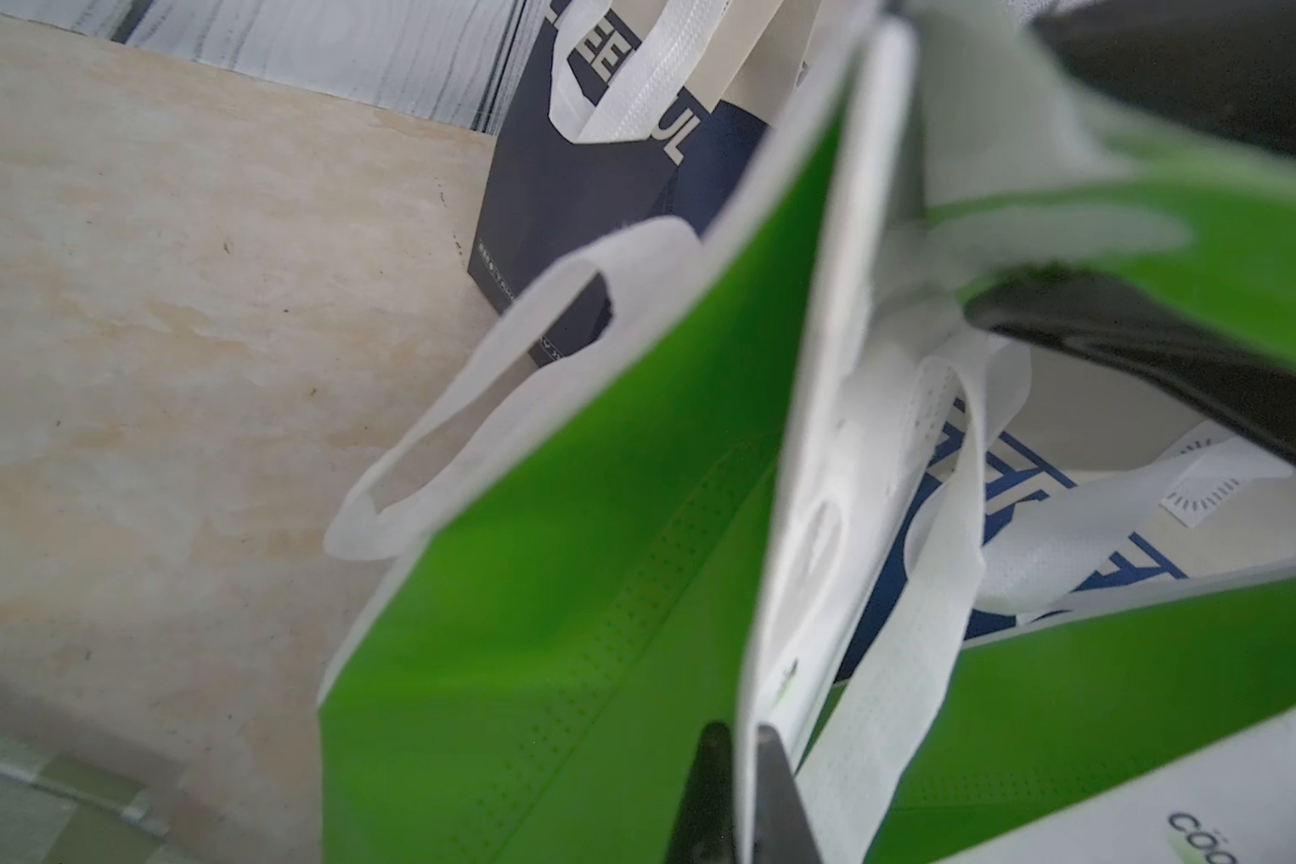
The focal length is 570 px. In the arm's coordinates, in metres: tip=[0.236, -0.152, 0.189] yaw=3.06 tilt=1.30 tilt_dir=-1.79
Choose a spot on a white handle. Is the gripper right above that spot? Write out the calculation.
White handle: at (655, 70)
Spot straight below the gripper: below the image
Gap right in the image ≈ -0.040 m
Gap up in the image ≈ 0.231 m
Image right, in the arm's axes = (cos(yaw), sin(yaw)) = (cos(3.06), sin(3.06)) = (-0.997, 0.082)
Image up, in the arm's axes = (-sin(yaw), cos(yaw)) = (-0.082, -0.997)
Move = gap right × image right + gap up × image up = -0.040 × (-0.997, 0.082) + 0.231 × (-0.082, -0.997) = (0.021, -0.234) m
Goal = tip + move = (0.236, -0.152) + (0.021, -0.234) = (0.257, -0.386) m
Distance to move = √(0.021² + (-0.234)²) = 0.235 m
Lined up (within 0.02 m)? 0.235 ≥ 0.02, so no
